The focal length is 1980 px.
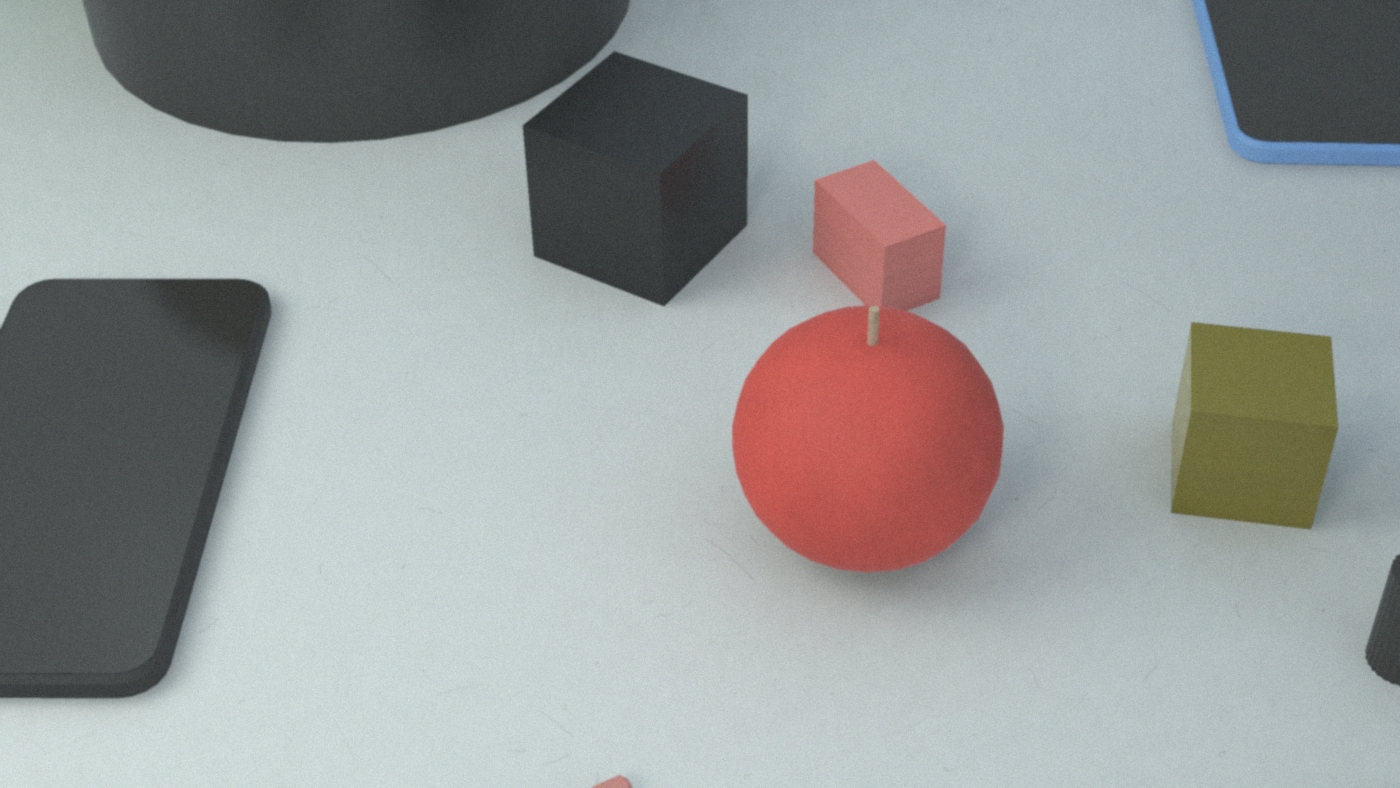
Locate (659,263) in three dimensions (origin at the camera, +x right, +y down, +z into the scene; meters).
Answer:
(-0.012, -0.038, 0.571)

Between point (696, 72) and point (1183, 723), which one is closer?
point (1183, 723)

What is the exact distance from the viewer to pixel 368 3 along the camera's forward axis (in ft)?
2.016

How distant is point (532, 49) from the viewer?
0.654 meters

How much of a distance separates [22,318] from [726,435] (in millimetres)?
206

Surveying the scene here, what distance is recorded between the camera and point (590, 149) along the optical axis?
0.559 m

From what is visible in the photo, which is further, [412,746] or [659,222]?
[659,222]

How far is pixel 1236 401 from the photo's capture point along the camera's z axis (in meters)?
0.492

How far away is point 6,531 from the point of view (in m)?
0.503

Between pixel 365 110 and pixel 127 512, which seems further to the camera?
pixel 365 110

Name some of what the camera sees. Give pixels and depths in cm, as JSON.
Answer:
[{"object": "cube", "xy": [638, 176], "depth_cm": 55.5}]

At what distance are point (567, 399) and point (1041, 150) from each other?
0.189 meters

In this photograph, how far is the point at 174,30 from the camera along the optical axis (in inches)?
24.87

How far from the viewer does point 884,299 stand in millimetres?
570

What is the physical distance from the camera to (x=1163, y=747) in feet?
1.496

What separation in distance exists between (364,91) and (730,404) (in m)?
0.176

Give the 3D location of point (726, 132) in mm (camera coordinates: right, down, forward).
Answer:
(8, -76, 576)

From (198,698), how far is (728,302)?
19.6 cm
